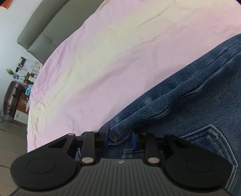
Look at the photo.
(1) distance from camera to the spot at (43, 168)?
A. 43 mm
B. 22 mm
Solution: A.
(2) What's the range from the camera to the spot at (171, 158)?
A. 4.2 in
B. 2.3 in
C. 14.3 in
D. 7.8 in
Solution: B.
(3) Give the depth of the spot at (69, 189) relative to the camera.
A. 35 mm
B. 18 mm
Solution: A.
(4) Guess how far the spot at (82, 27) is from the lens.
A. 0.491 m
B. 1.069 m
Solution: A.
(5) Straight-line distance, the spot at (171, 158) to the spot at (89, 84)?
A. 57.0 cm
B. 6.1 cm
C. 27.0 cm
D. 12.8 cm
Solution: C.
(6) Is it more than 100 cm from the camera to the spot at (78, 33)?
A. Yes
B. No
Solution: B.
